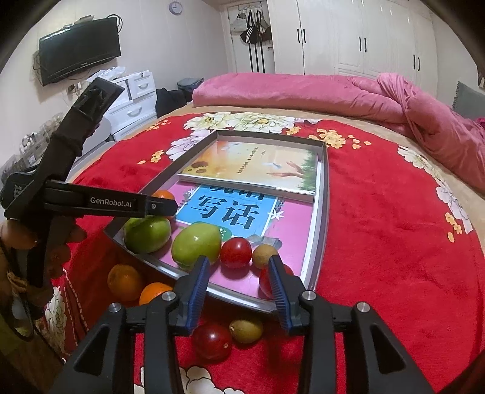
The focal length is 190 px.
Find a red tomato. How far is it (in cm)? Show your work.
Location: (236, 253)
Endpoints: (220, 252), (251, 252)
Size in the image = 251 - 220 = 31 px
True size ≈ 2.7 cm
Depth = focal length * true size / size in the image = 190 * 2.7 / 31 = 16.5 cm
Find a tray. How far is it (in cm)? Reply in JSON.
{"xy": [300, 241], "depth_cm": 18.6}
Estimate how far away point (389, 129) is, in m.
0.479
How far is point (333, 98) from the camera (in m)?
0.515
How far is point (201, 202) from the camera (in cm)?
24.2
